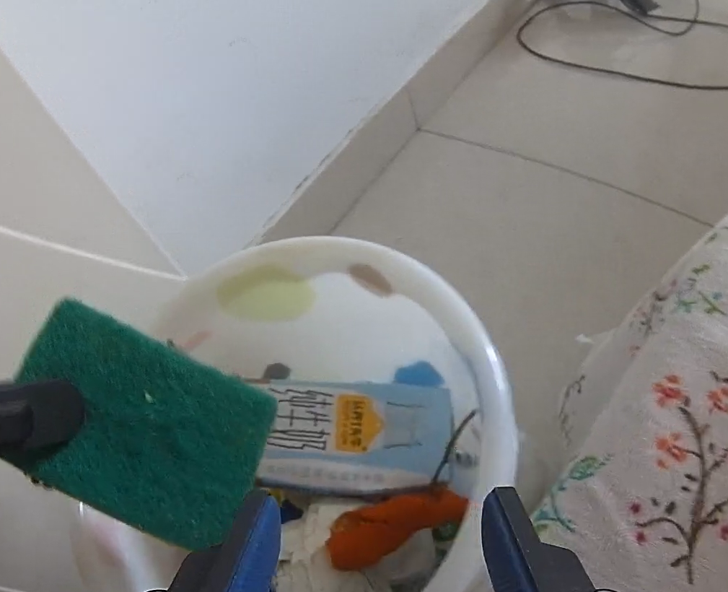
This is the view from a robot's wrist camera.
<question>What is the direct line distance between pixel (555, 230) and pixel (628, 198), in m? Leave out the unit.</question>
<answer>0.11</answer>
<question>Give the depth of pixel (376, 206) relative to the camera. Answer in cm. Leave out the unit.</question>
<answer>59</answer>
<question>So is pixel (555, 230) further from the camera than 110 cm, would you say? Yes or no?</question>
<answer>no</answer>
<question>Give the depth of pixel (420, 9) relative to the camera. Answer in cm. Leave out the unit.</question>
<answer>59</answer>
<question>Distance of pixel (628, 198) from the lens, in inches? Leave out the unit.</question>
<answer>20</answer>
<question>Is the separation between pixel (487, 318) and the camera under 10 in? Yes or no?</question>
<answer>no</answer>
